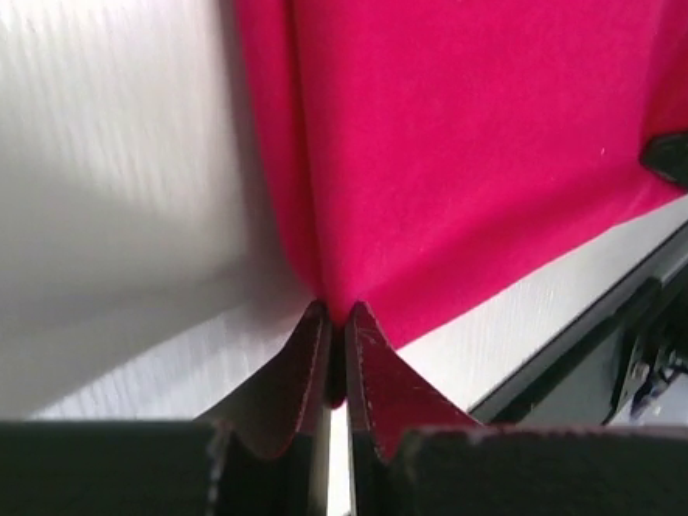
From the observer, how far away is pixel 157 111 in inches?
4.45

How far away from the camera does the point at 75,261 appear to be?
0.368 ft

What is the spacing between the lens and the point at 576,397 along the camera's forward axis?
36.2 cm

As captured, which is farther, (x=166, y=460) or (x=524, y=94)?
(x=524, y=94)

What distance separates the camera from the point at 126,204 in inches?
4.54

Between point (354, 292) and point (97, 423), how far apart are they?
0.116m

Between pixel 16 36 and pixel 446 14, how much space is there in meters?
0.098

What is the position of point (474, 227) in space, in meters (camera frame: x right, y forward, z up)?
(0.041, 0.190, 0.009)

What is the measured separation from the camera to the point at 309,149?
129mm

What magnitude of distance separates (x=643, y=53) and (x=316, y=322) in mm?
191

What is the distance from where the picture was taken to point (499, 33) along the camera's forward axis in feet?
0.550

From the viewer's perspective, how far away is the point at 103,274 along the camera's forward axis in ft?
0.384

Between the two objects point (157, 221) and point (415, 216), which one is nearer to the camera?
point (157, 221)

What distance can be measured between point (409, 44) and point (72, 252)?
0.086 metres

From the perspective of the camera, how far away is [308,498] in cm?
4.8

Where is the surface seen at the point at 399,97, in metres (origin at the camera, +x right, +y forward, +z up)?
(0.013, 0.143, 0.038)

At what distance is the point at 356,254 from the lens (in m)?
0.146

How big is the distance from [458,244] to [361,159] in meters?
0.060

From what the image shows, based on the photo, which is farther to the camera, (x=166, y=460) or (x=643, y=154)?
(x=643, y=154)

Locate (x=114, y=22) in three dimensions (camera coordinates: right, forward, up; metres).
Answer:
(-0.039, 0.101, 0.040)

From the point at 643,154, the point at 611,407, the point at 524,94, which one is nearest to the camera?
the point at 524,94

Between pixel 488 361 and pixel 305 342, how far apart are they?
0.574ft

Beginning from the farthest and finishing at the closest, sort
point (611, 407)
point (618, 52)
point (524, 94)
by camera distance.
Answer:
point (611, 407) → point (618, 52) → point (524, 94)
